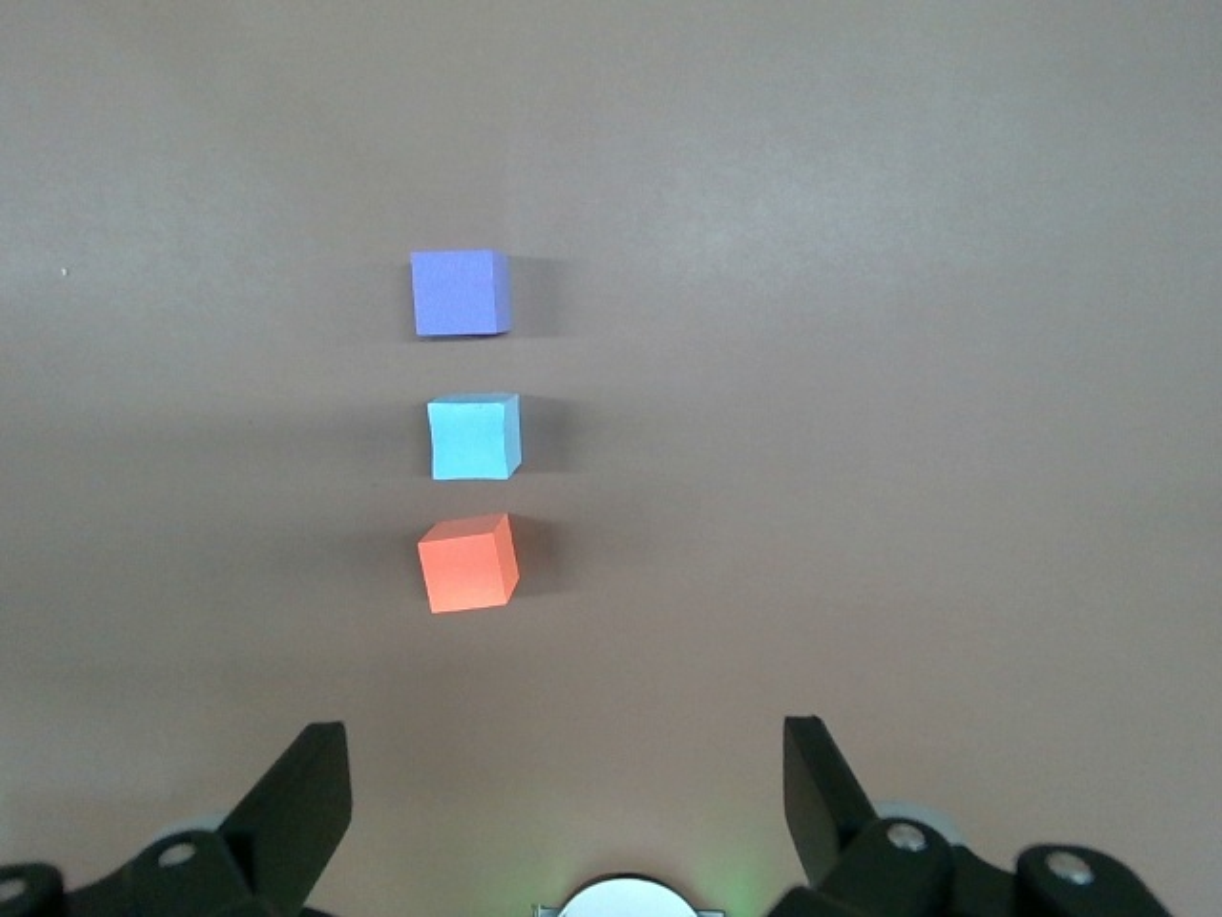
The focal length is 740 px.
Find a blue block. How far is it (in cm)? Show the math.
Pixel: (461, 287)
Edges: (412, 295), (509, 290)
Apparent size = √((509 − 412)² + (295 − 290)²) = 97 px
Actual size ≈ 7.2 cm
Depth = focal length × actual size / apparent size = 740 × 7.2 / 97 = 54.9 cm
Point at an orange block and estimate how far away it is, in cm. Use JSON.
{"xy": [468, 558], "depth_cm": 57.9}
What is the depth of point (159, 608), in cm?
67.0
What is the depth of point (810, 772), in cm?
12.6
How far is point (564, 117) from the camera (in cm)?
55.8
